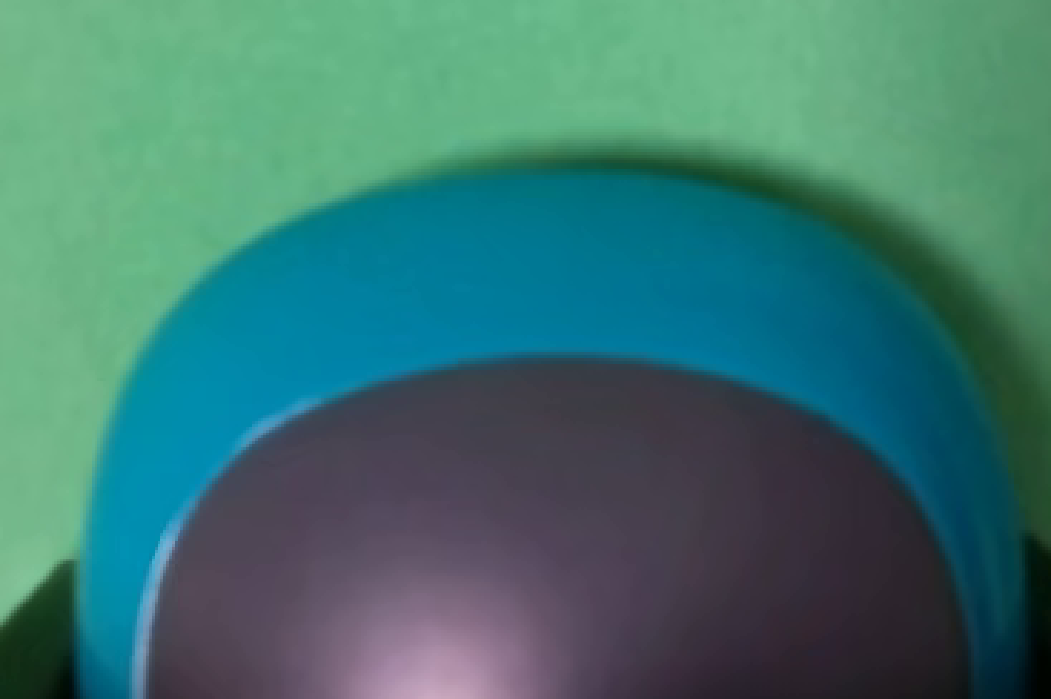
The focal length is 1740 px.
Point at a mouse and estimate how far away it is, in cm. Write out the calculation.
Location: (551, 574)
Endpoints: (84, 550), (1020, 550)
Size in the image = 1020 − 84 = 936 px
Real size ≈ 5.2 cm
Distance = focal length × real size / size in the image = 1740 × 5.2 / 936 = 9.7 cm
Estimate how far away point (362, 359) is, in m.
0.094
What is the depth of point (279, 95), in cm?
12.2
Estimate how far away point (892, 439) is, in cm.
9.4
